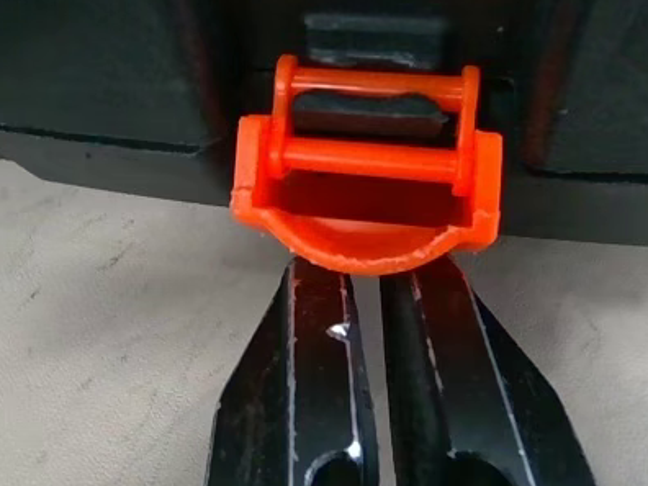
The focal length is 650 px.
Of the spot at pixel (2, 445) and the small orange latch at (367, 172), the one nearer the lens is the small orange latch at (367, 172).
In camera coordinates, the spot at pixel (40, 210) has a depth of 0.117 meters.
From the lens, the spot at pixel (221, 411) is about 0.066 meters away.
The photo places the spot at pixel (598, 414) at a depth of 0.095 meters.
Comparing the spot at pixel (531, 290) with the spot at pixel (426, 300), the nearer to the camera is the spot at pixel (426, 300).
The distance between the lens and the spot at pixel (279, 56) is 0.071 meters.
